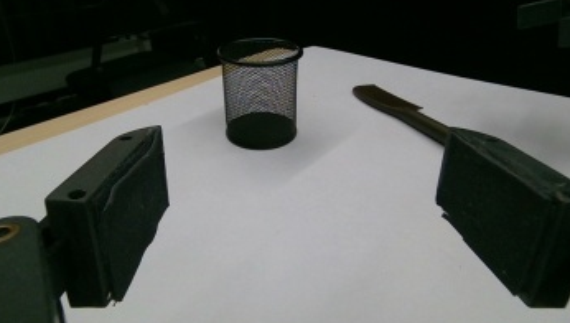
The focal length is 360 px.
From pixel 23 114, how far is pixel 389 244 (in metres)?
2.045

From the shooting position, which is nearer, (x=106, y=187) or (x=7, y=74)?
(x=106, y=187)

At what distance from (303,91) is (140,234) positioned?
46.8 centimetres

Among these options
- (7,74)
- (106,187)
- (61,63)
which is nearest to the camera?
(106,187)

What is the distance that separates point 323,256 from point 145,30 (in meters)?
1.044

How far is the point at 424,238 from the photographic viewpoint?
0.935 feet

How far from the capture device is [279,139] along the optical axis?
1.290 feet

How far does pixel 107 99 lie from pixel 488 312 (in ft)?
3.601

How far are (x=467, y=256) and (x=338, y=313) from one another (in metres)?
0.112

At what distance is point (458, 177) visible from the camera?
0.098 meters

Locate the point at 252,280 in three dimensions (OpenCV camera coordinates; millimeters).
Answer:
(-22, 82, 250)

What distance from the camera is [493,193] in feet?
0.283

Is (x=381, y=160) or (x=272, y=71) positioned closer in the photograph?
(x=272, y=71)

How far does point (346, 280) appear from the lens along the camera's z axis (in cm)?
25.1

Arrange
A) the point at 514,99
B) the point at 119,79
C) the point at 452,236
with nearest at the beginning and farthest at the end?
the point at 452,236, the point at 514,99, the point at 119,79

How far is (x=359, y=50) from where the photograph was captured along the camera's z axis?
4.589 ft

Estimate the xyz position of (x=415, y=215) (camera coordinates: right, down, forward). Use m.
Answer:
(0.111, 0.045, 0.308)

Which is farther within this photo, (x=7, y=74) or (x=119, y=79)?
(x=7, y=74)

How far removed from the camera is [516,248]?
0.081 meters

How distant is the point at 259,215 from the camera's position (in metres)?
0.306

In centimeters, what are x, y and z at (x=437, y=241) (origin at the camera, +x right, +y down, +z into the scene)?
(11.9, 6.2, 28.3)

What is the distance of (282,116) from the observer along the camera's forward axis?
1.248 feet

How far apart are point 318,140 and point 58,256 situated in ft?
1.164
